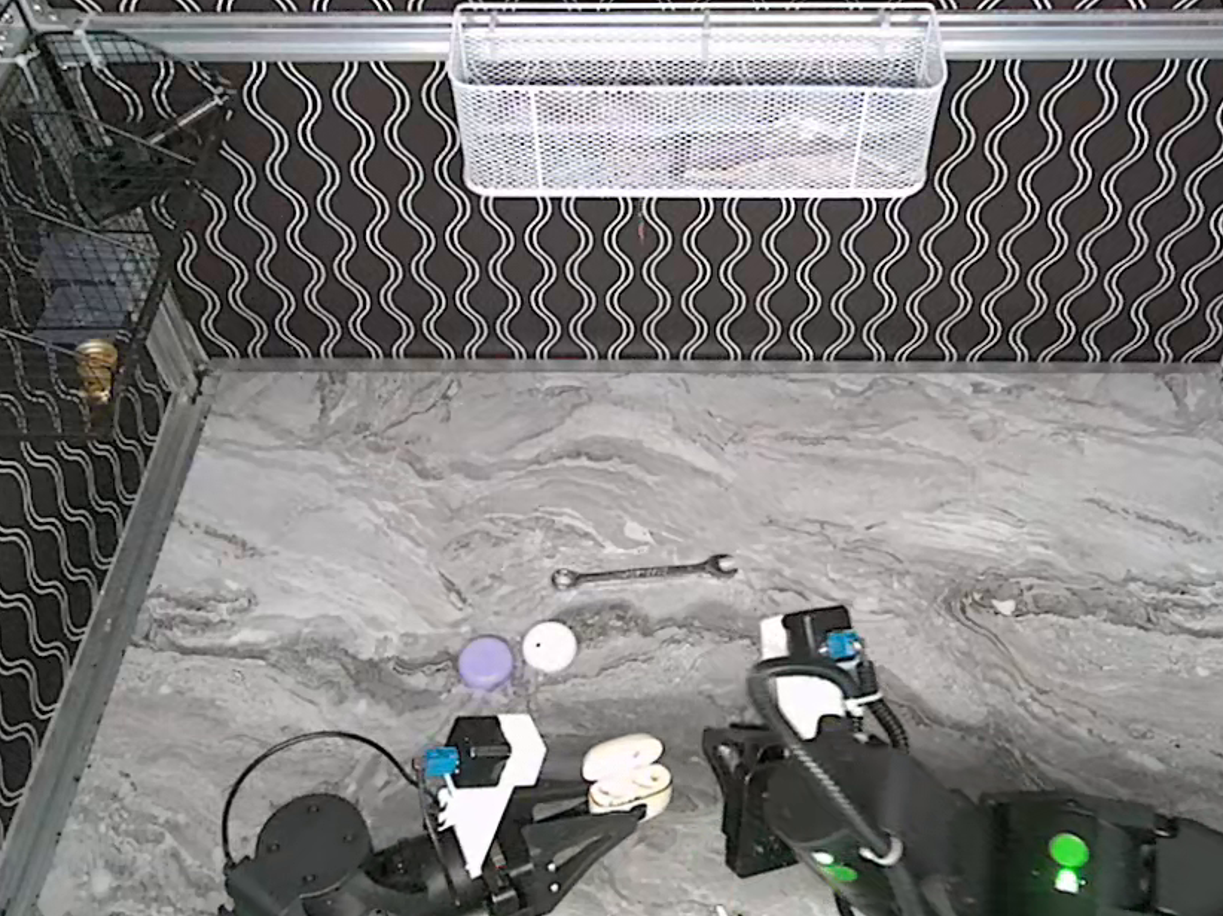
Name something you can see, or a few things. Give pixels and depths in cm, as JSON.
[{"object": "white earbud charging case", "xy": [540, 637], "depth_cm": 100.4}, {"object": "purple earbud charging case", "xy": [487, 662], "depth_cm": 98.2}, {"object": "brass padlock in basket", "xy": [95, 357], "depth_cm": 83.2}, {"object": "silver combination wrench", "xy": [717, 564], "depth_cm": 106.1}, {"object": "black wire basket", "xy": [24, 295], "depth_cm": 94.9}]
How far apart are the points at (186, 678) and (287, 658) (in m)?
0.089
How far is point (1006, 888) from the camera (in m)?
0.504
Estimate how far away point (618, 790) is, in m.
0.694
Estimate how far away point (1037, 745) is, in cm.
94.9
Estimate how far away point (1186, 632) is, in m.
1.028
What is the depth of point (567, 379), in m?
1.221
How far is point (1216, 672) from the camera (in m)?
0.999
